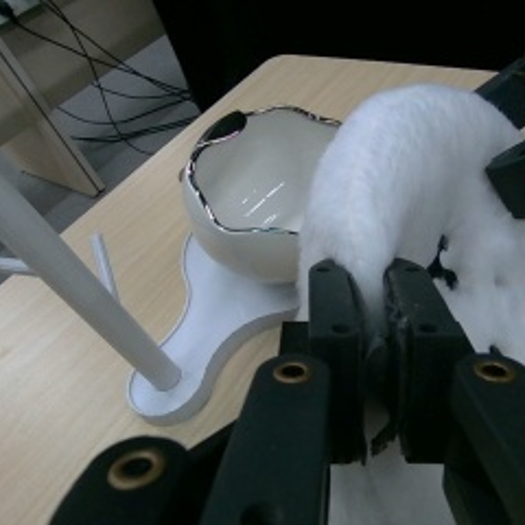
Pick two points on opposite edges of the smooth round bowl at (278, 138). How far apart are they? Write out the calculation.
Actual span ≈ 11.4 cm
Opposite edges: (227, 265), (271, 107)
Span in pixels = √((271 − 227)² + (265 − 107)²) = 164 px
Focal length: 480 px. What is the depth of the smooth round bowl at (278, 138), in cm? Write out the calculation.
Depth = focal length × actual span ÷ span in pixels = 480 × 11.4 ÷ 164 = 33.4 cm
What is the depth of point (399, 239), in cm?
12.6
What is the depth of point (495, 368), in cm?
7.2
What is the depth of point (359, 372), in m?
0.080
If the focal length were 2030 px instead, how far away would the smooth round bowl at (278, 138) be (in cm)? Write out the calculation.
Depth = focal length × actual span ÷ span in pixels = 2030 × 11.4 ÷ 164 = 141.1 cm
